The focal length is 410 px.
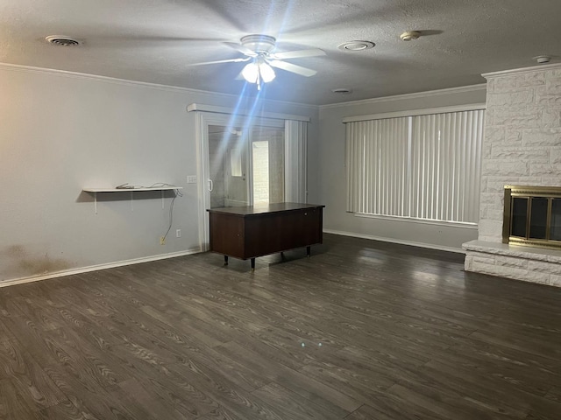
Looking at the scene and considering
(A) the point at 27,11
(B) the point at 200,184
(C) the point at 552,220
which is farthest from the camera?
(B) the point at 200,184

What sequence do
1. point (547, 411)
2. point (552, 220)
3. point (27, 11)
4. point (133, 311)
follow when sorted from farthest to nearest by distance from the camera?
point (552, 220) > point (133, 311) > point (27, 11) > point (547, 411)

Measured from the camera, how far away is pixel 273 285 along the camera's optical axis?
4371 millimetres

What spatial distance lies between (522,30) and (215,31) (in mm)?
2470

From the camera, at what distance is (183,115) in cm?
576

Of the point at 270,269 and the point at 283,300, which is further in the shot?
the point at 270,269

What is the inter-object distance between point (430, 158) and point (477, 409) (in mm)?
4569

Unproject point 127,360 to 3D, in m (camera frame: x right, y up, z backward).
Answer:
(-1.02, -1.01, -2.72)

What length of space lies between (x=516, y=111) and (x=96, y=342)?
195 inches

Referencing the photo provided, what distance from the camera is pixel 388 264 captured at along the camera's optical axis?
526cm

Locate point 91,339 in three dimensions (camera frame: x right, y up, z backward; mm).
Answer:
(-1417, -970, -3064)

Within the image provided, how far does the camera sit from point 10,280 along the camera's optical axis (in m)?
4.46

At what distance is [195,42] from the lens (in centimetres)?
356

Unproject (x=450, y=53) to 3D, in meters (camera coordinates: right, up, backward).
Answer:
(1.66, 1.52, -3.98)

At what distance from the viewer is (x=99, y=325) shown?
3312 millimetres

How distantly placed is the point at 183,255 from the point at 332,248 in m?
2.21

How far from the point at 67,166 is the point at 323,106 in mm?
4532

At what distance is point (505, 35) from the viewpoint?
3.41 metres

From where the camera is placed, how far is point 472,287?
429 centimetres

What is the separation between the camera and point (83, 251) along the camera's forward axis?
16.3ft

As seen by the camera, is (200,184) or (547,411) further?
(200,184)

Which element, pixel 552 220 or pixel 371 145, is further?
pixel 371 145

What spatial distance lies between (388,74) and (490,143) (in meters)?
1.51
